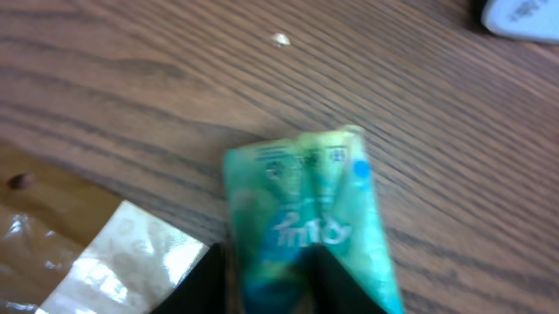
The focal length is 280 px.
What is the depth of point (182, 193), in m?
0.113
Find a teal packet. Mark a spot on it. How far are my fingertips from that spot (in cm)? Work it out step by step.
Where the fingertips would meet: pixel (276, 259), depth ~ 9.5 cm
Teal packet: pixel (301, 199), depth ~ 8.3 cm
Ahead = object depth - fingertip depth = 8.3 - 9.5 = -1.2 cm
Right of the fingertips ~ 0.7 cm
Down from the fingertips ~ -2.2 cm
Straight-line distance = sqrt(ahead**2 + right**2 + down**2) = sqrt((-1.2)**2 + 0.7**2 + (-2.2)**2) = 2.6 cm
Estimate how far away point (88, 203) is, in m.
0.106
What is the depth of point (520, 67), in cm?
13.0
